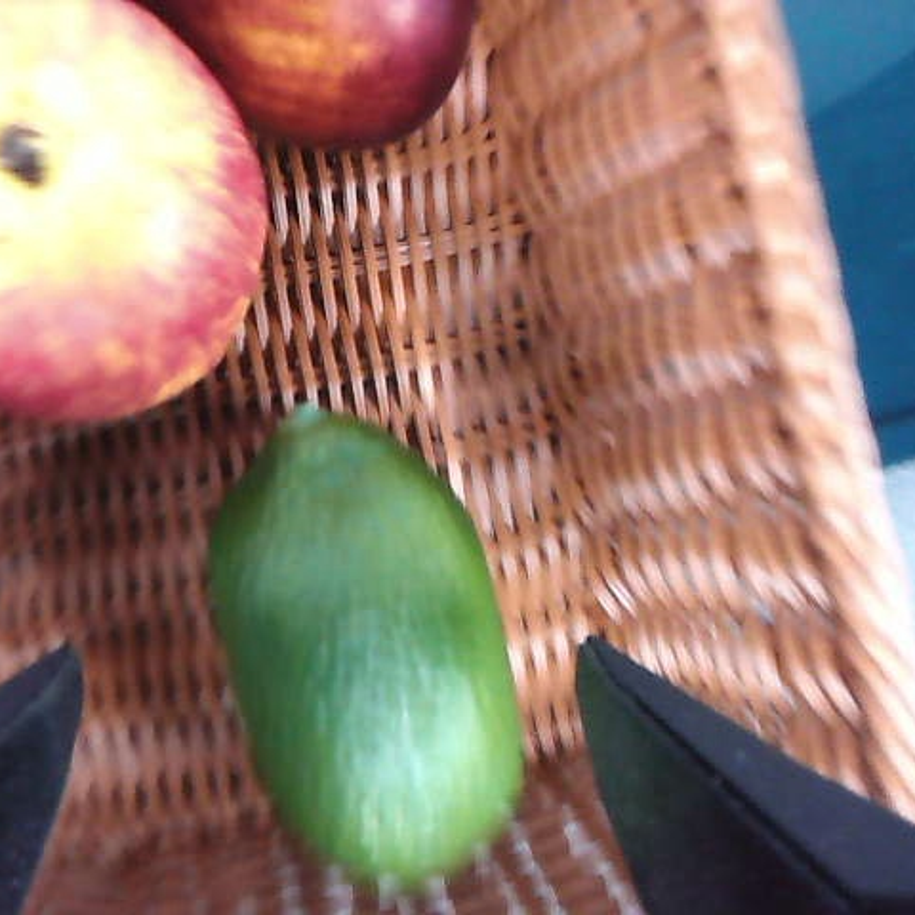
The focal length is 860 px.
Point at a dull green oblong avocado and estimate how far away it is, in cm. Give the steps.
Position in the image: (368, 650)
Edges: (300, 407), (429, 878)
Span in the image = sqrt((429 - 300)**2 + (878 - 407)**2) = 488 px
Real span ~ 8.2 cm
Depth = focal length * real span / span in the image = 860 * 8.2 / 488 = 14.5 cm
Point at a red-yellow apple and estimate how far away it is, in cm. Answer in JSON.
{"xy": [35, 199], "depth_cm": 12.4}
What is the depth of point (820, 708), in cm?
15.3
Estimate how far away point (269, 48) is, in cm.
14.5
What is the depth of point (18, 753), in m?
0.102
